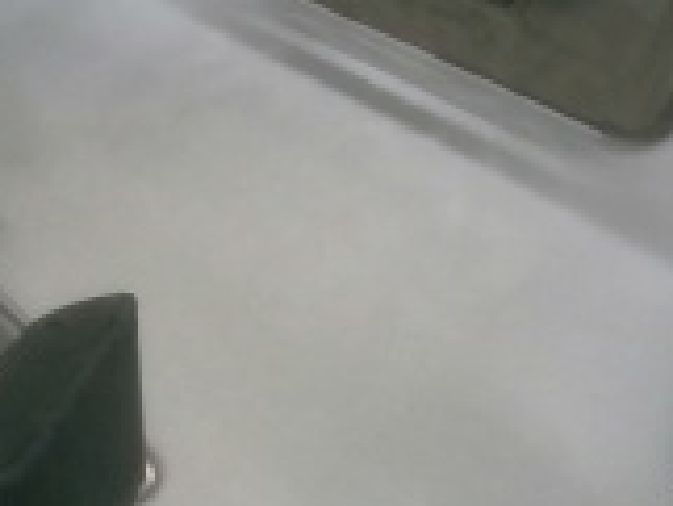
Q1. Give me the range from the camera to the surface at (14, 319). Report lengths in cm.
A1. The camera is separated from the surface at (14, 319) by 23.6 centimetres.

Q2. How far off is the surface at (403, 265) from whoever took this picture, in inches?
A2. The surface at (403, 265) is at a depth of 8.8 inches.

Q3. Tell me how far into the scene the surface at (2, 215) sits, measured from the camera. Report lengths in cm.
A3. The surface at (2, 215) appears at a camera distance of 26.2 centimetres.

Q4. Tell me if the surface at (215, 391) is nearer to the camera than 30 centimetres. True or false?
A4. true

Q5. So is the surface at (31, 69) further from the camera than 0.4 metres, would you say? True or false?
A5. false

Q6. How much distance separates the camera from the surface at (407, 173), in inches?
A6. The camera sees the surface at (407, 173) at a depth of 9.5 inches.

